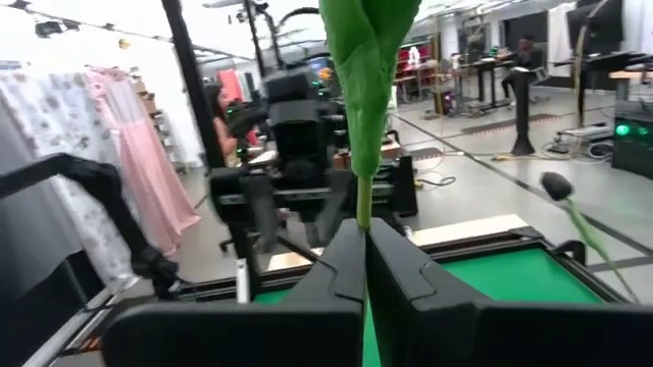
Tell me the distance from the viewpoint to the spot at pixel (621, 228).
(A) 14.1 feet
(B) 7.1 feet
-> B
Looking at this photo, is the spot at pixel (519, 347) farther from the camera than the spot at pixel (402, 211)?
(A) No
(B) Yes
-> A
So how far away from us is the spot at pixel (23, 310) in this picture?
(A) 3.4 feet
(B) 6.4 feet
-> B
If I'm looking through this camera, how far away is the spot at pixel (589, 54)?
(A) 5.2 feet
(B) 2.5 feet
(C) 10.7 feet
-> C
What's the camera depth reading for the spot at pixel (567, 147)?
(A) 47.4 feet
(B) 23.7 feet
(C) 11.8 feet
(D) 5.9 feet
-> C
If I'm looking through this camera, how far away is the spot at pixel (455, 162)?
(A) 22.1 feet
(B) 13.2 feet
-> B
Using depth, how far is the spot at pixel (402, 211) from the spot at pixel (23, 310)?
(A) 8.9 feet
(B) 5.6 feet
(C) 3.5 feet
-> A
